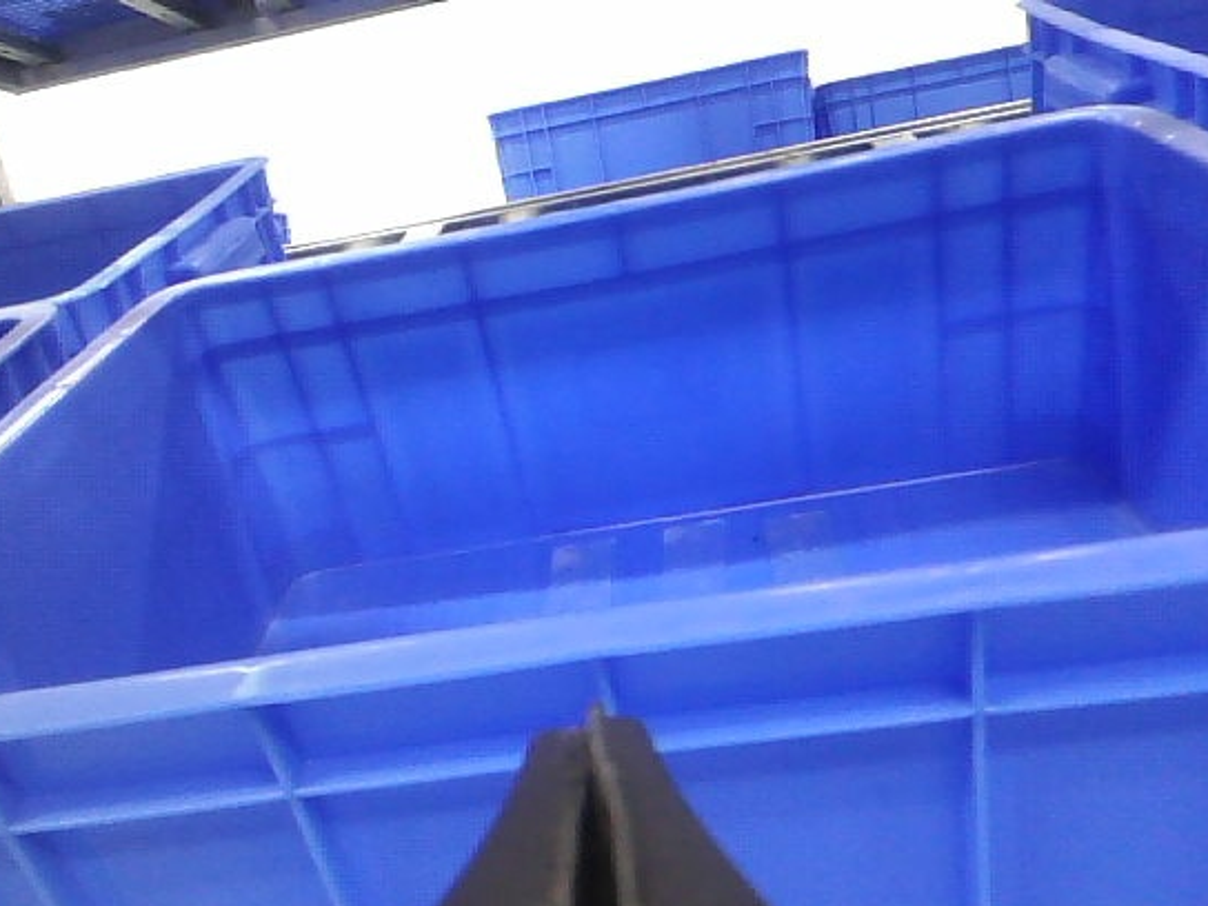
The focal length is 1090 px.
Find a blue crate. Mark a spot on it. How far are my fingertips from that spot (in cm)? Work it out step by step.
Where the fingertips would meet: pixel (596, 807), depth ≈ 11.7 cm
Blue crate: pixel (740, 109), depth ≈ 145.0 cm
Forward = object depth - fingertip depth = 145.0 - 11.7 = 133.3 cm
Right of the fingertips ≈ 22.4 cm
Down from the fingertips ≈ -55.7 cm
Straight-line distance = √(forward² + right² + down²) = √(133.3² + 22.4² + (-55.7)²) = 146.2 cm
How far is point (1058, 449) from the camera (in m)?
0.518
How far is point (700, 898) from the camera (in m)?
0.079
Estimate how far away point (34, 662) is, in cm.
35.9
